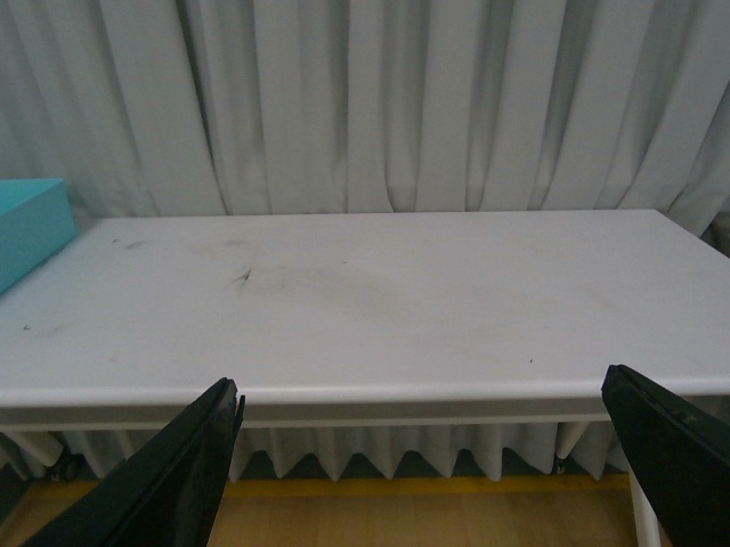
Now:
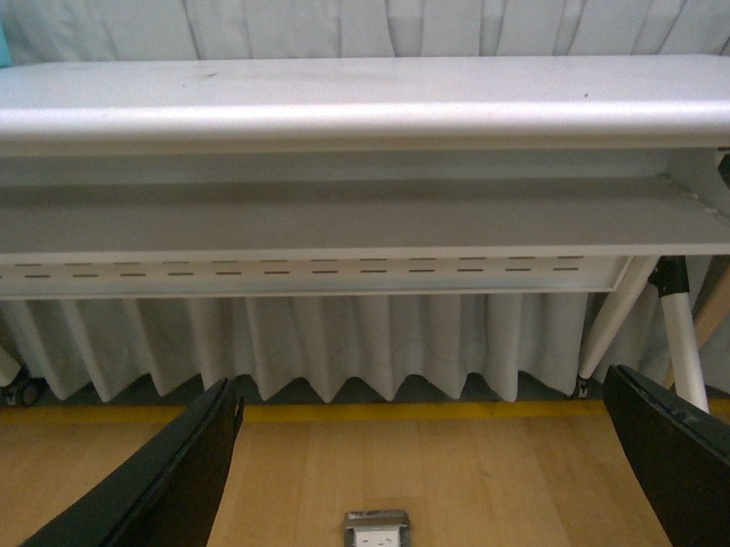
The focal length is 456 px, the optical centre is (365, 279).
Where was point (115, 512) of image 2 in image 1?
on the gripper
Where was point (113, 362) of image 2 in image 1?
hidden
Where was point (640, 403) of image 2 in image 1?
on the gripper
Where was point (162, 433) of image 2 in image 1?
on the gripper
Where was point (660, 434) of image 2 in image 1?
on the gripper
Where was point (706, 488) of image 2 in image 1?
on the gripper
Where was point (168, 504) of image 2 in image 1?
on the gripper
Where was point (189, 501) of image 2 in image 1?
on the gripper
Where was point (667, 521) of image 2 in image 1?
on the gripper
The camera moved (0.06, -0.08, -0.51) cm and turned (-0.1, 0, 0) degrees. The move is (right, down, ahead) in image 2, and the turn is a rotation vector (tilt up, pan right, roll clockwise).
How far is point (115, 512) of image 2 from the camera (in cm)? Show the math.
Same point in image 1: it moves with the camera, so can't triangulate
Estimated depth ≈ 6.4 cm
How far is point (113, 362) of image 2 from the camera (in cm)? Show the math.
Same point in image 1: hidden, so can't triangulate
Estimated depth ≈ 93.5 cm
